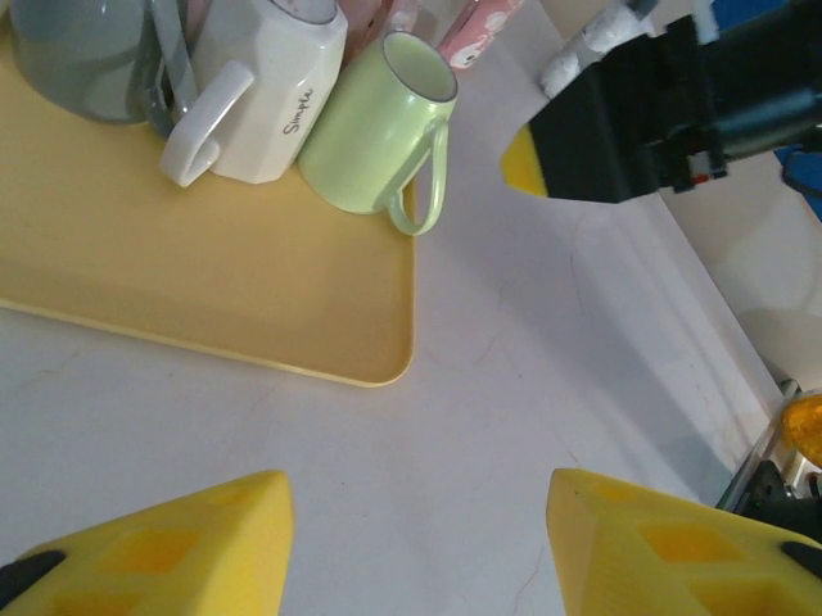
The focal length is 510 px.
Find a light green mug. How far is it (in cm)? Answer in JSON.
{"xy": [383, 121], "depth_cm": 30.4}
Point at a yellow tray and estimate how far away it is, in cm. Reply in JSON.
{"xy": [258, 275], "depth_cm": 30.4}
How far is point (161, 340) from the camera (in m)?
0.25
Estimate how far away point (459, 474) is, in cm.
32.7
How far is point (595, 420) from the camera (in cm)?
42.5
